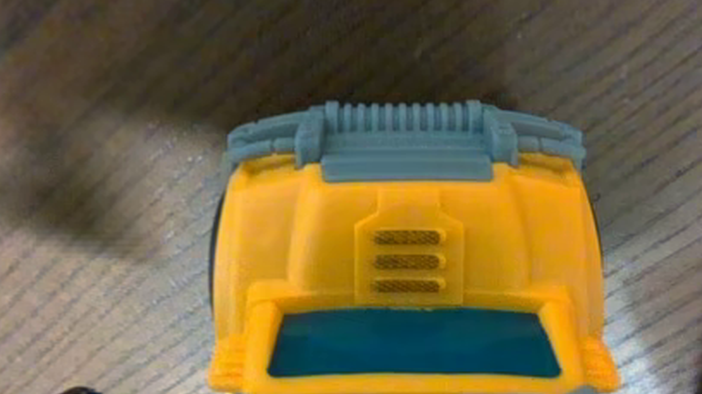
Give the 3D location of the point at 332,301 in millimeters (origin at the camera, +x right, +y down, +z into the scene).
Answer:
(-2, 14, 73)

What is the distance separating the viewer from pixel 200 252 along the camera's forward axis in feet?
0.40

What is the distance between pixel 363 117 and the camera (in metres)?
0.09

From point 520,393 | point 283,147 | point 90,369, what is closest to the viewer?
point 520,393

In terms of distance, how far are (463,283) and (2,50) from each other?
99 millimetres

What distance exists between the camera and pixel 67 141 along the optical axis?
0.378ft

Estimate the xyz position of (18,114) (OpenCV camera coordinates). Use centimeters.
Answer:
(-6.7, -1.6, 11.4)

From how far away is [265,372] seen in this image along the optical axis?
0.07 meters

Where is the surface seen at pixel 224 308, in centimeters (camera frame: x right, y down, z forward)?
(-1.8, 1.6, 7.8)

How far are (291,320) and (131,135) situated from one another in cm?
6.3

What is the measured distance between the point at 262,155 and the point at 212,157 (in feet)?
0.10

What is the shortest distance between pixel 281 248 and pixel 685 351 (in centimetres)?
10.1

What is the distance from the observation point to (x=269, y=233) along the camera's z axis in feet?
0.25

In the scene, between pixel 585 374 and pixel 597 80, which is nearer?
pixel 585 374

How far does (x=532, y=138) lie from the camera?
0.277ft

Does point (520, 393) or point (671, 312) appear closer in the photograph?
point (520, 393)

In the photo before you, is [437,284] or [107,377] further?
[107,377]

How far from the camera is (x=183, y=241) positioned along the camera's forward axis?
12.0 centimetres

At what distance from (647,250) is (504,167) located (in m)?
0.06

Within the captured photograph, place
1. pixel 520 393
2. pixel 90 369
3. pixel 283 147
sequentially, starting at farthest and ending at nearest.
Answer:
pixel 90 369 → pixel 283 147 → pixel 520 393

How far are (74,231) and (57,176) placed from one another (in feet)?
0.04

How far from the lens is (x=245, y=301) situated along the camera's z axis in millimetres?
75

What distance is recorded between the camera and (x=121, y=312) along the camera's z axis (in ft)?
0.41
